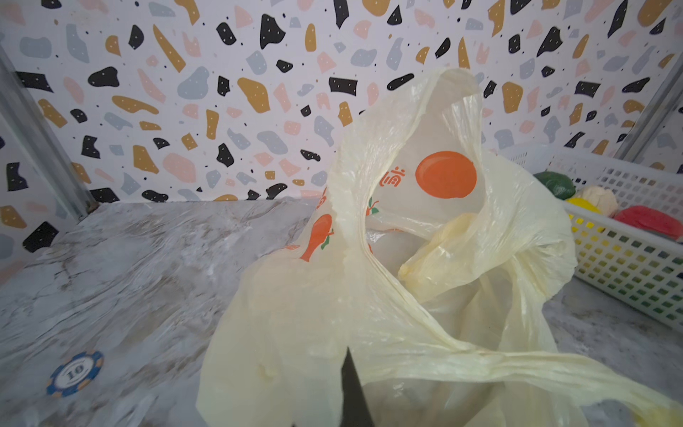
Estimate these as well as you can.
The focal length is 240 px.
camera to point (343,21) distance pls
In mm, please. 385 mm
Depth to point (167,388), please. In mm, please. 228 mm
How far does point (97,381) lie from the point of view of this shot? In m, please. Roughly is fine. 0.23 m
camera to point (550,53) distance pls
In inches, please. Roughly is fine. 17 in
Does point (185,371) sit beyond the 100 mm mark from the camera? yes
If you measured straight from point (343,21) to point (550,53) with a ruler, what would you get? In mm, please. 388 mm
